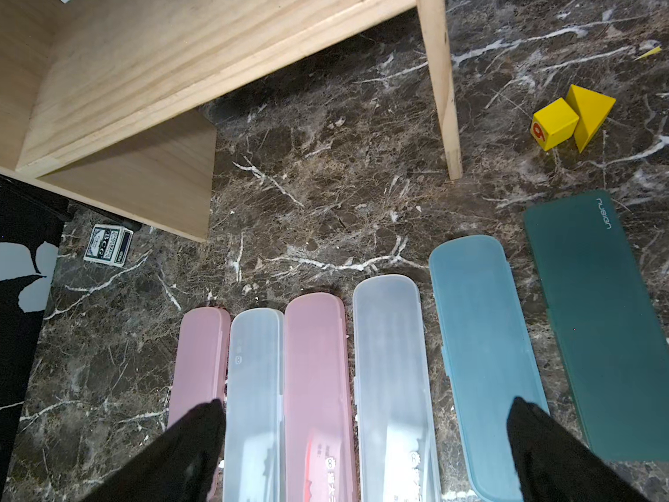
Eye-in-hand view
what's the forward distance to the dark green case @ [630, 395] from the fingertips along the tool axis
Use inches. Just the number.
3.6
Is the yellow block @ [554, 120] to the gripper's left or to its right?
right
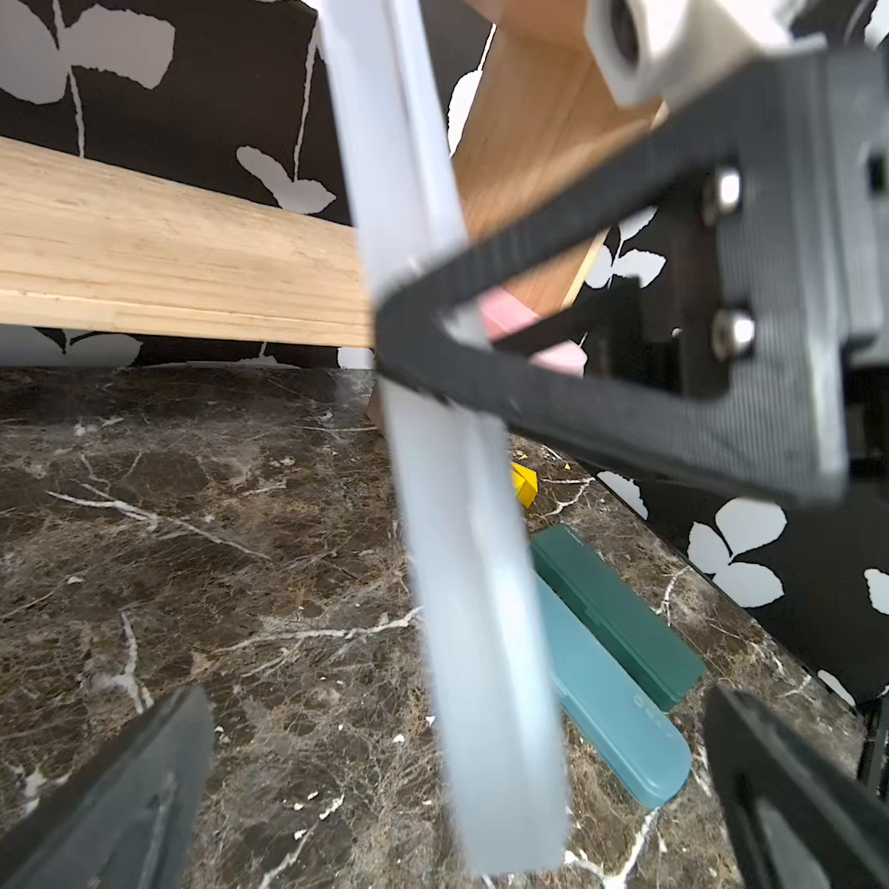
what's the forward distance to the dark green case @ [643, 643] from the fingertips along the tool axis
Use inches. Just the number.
11.1
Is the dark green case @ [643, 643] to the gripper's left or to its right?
right
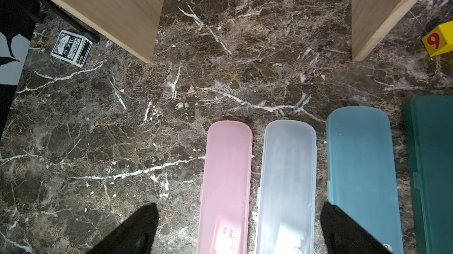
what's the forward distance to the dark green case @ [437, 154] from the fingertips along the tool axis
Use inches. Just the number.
4.0
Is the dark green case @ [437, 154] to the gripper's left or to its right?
right
